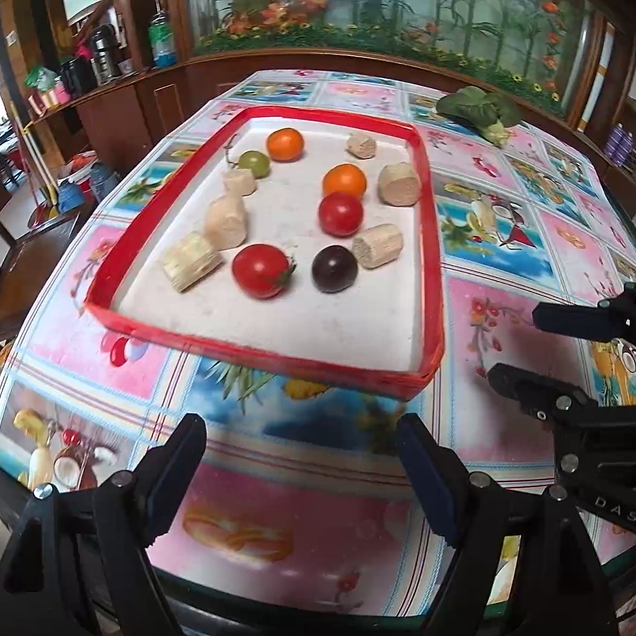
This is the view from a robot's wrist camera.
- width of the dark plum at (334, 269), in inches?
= 1.1
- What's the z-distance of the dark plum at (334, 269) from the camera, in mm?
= 160
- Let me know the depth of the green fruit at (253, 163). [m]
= 0.224
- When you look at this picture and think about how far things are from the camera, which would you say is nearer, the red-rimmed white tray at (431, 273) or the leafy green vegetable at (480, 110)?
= red-rimmed white tray
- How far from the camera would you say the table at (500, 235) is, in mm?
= 214
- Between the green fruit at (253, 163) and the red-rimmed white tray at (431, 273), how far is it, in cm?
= 17.2
